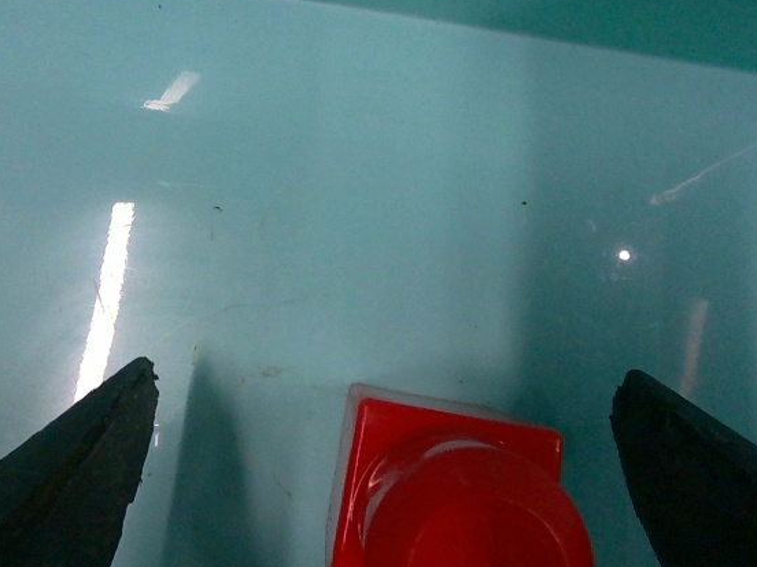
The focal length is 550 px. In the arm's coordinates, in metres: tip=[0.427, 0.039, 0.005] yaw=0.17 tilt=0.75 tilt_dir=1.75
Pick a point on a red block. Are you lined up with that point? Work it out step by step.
Red block: pixel (454, 492)
Spot straight below the gripper: (384, 380)
Offset right in the image ≈ 0.007 m
Offset up in the image ≈ -0.014 m
Image right, in the arm's axes = (cos(yaw), sin(yaw)) = (cos(0.17), sin(0.17)) = (0.986, 0.169)
Image up, in the arm's axes = (-sin(yaw), cos(yaw)) = (-0.169, 0.986)
Move = offset right * image right + offset up * image up = 0.007 * (0.986, 0.169) + (-0.014) * (-0.169, 0.986) = (0.009, -0.013) m
New position = tip + move = (0.427, 0.039) + (0.009, -0.013) = (0.436, 0.026) m
Length of the move = sqrt(0.009^2 + (-0.013)^2) = 0.016 m
Lined up (within 0.02 m)? 0.016 < 0.02, so yes
